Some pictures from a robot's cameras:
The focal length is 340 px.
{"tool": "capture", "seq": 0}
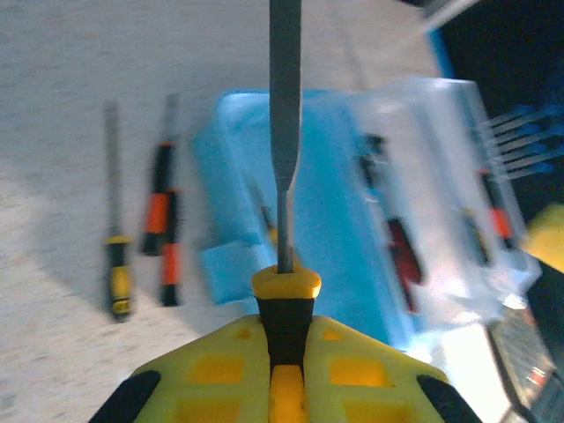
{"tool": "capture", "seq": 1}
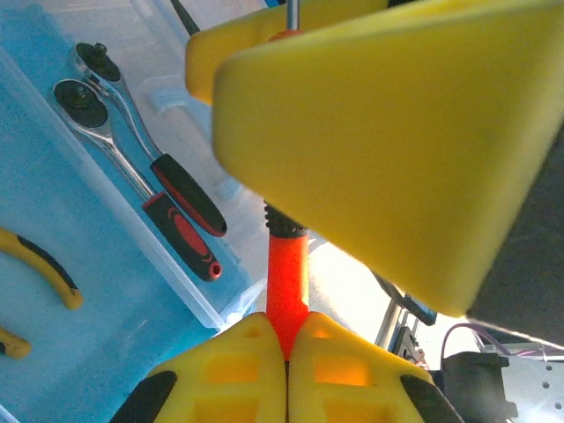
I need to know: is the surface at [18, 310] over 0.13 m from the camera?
Yes.
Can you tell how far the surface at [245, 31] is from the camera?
About 0.093 m.
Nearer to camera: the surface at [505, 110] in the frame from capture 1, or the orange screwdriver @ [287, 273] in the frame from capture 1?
The surface at [505, 110] in the frame from capture 1.
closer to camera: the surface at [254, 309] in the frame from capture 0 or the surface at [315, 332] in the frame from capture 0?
The surface at [315, 332] in the frame from capture 0.
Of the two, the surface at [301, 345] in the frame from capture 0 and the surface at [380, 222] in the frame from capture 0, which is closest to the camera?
The surface at [301, 345] in the frame from capture 0.
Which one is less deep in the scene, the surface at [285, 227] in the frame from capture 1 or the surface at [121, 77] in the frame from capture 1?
The surface at [285, 227] in the frame from capture 1.
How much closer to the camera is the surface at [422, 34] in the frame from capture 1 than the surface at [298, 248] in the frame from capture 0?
0.316 m.
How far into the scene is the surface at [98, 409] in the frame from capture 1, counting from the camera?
About 0.228 m.
